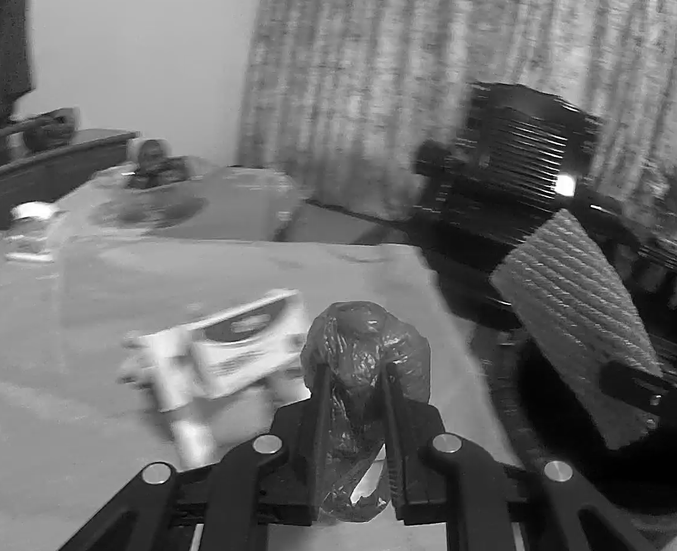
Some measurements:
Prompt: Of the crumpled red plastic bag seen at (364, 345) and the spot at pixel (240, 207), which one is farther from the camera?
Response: The spot at pixel (240, 207)

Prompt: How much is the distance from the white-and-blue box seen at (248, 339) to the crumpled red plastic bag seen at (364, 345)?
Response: About 0.159 m

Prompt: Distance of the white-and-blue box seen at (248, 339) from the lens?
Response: About 0.261 m

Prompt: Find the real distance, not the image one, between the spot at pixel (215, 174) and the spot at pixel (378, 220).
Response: About 1.455 m

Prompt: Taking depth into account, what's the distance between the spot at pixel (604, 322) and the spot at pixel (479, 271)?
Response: About 1.210 m

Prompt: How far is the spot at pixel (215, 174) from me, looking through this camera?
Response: About 0.974 m

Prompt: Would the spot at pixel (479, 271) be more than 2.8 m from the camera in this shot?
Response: No

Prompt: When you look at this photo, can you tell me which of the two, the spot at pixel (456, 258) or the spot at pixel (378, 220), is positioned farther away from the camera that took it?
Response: The spot at pixel (378, 220)

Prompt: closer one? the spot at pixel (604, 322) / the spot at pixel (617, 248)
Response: The spot at pixel (604, 322)

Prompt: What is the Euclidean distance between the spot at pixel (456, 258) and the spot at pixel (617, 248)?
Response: About 1.092 m

